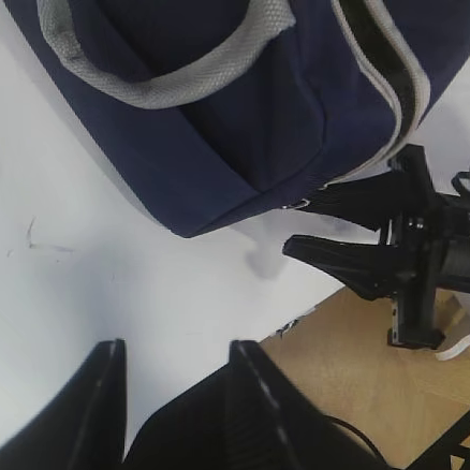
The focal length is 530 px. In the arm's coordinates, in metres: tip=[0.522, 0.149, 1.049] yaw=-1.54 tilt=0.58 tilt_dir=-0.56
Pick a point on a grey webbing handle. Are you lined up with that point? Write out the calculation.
Grey webbing handle: pixel (217, 69)
Spot straight below the gripper: (44, 327)
Gap right in the picture ≈ 0.049 m
Gap up in the picture ≈ 0.120 m
Picture right, in the arm's axes = (cos(yaw), sin(yaw)) = (cos(-1.54), sin(-1.54)) = (0.031, -1.000)
Picture up, in the arm's axes = (-sin(yaw), cos(yaw)) = (1.000, 0.031)
Move = gap right · picture right + gap up · picture up = 0.049 · (0.031, -1.000) + 0.120 · (1.000, 0.031) = (0.122, -0.045) m
New position = tip + move = (0.522, 0.149) + (0.122, -0.045) = (0.644, 0.104) m
Distance to move = √(0.122² + (-0.045)²) = 0.130 m
Lined up (within 0.02 m)? 0.130 ≥ 0.02, so no
